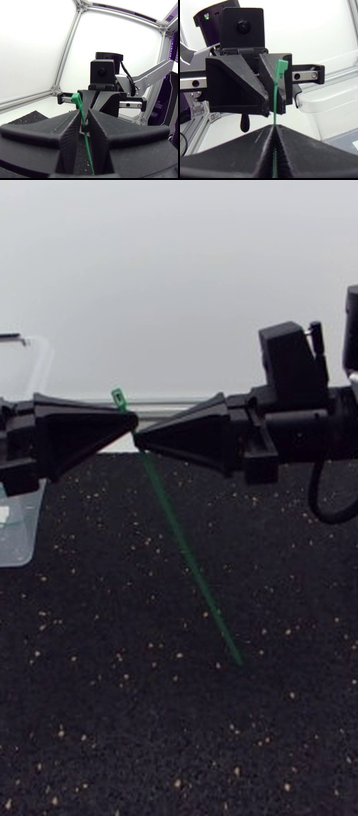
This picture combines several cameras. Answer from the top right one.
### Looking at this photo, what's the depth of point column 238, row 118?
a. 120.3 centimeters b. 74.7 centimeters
b

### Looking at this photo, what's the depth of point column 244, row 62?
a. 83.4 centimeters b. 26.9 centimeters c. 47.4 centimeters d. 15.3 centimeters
d

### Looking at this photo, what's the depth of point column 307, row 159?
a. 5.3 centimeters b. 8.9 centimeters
a

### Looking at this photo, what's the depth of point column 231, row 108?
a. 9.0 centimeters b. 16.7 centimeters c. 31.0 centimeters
b

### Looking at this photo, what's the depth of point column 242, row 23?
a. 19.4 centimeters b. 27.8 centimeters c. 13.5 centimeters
a

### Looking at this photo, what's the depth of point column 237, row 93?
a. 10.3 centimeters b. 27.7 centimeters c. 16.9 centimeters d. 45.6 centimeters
c

